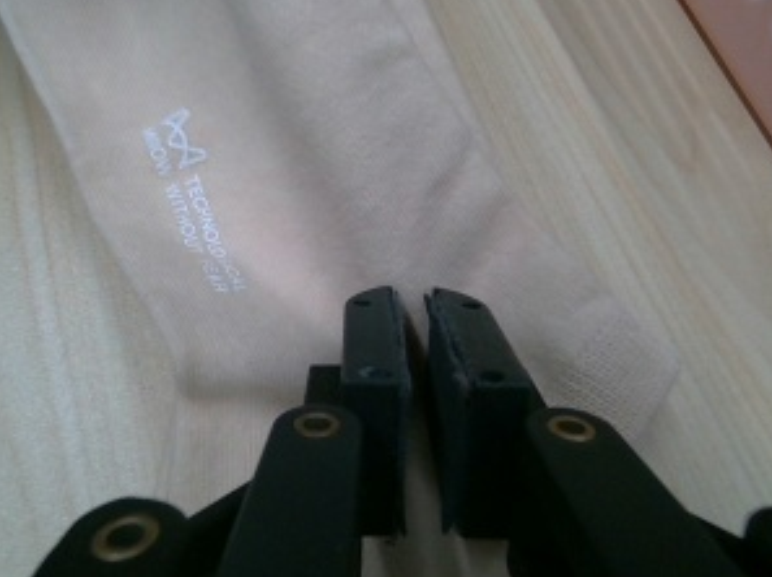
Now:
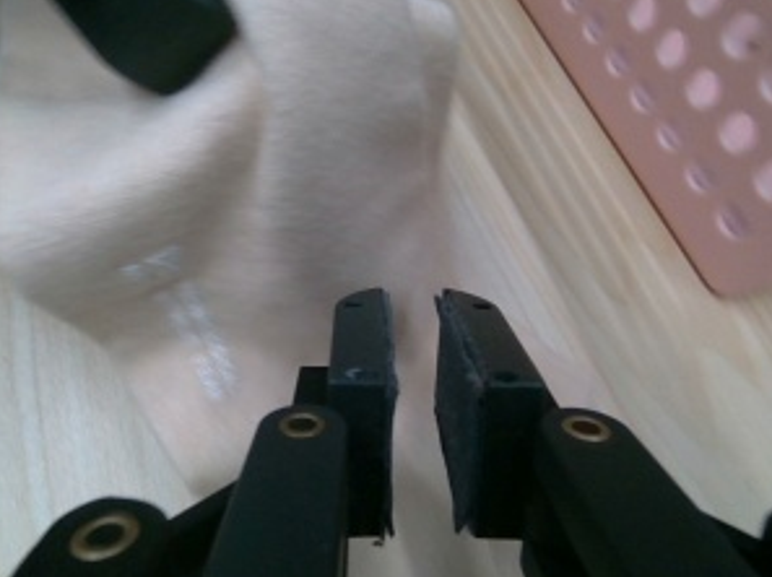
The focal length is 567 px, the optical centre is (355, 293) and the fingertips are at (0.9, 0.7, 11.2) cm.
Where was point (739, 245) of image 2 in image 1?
out of view
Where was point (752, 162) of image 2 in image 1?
out of view
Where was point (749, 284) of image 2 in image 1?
out of view
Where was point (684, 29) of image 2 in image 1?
out of view
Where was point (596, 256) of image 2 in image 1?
[661, 120]
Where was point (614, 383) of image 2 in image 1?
[679, 253]
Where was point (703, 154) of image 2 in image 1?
out of view
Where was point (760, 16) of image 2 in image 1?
out of view
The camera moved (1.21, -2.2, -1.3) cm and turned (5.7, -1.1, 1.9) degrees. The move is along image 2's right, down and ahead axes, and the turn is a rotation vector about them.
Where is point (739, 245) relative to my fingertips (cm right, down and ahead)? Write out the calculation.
Match in image 1: out of view, so can't triangulate
Depth ≈ 14.2 cm
Right of the camera = (x − centre x) × depth / focal length = (739 − 355) × 14.2 / 567 = 9.6 cm
Down from the camera = (y − centre y) × depth / focal length = (245 − 293) × 14.2 / 567 = -1.2 cm
Offset = (right, down, depth) − fingertips = (9.6, -1.2, 14.2) − (0.9, 0.7, 11.2) = (8.7, -1.9, 3.0) cm
Would closing now pinch that exact spot? no
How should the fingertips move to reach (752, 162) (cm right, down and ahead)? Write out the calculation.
Match in image 1: out of view, so can't triangulate
Depth ≈ 13.2 cm
Right of the camera = (x − centre x) × depth / focal length = (752 − 355) × 13.2 / 567 = 9.2 cm
Down from the camera = (y − centre y) × depth / focal length = (162 − 293) × 13.2 / 567 = -3.0 cm
Offset = (right, down, depth) − fingertips = (9.2, -3.0, 13.2) − (0.9, 0.7, 11.2) = (8.3, -3.7, 2.0) cm
Would closing now pinch that exact spot? no
